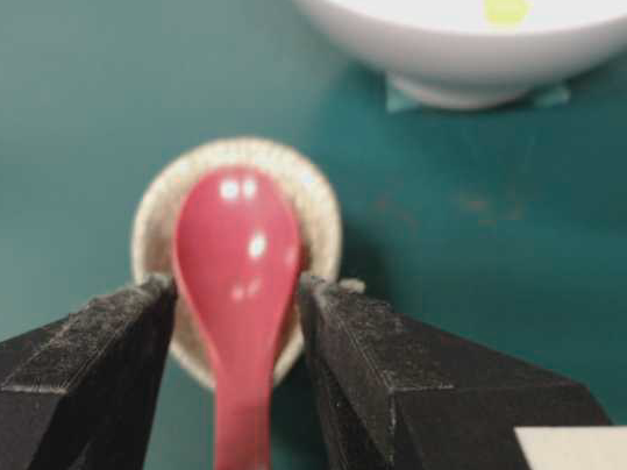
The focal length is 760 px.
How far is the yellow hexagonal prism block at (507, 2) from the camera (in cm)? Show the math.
Real size ≈ 1.6 cm
Opposite edges: (483, 2), (527, 2)
Apparent size = 527 - 483 = 44 px
Distance = focal length · real size / apparent size = 760 · 1.6 / 44 = 27.6 cm
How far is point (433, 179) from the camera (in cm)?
27.0
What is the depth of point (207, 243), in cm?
23.5
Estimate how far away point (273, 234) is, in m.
0.232
